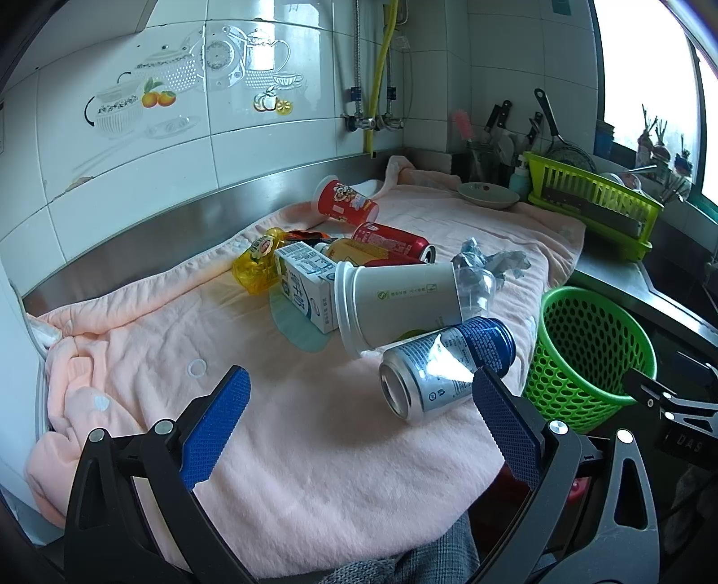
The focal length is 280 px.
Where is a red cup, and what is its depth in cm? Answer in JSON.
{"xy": [346, 202], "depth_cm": 50.3}
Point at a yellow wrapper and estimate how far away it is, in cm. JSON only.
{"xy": [260, 261], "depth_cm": 34.2}
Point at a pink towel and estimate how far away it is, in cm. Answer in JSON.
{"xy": [314, 449], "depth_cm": 18.9}
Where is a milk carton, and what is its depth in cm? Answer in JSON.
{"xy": [308, 288], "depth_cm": 28.5}
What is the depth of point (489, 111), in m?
0.77
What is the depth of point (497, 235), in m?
0.51
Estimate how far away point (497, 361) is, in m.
0.20
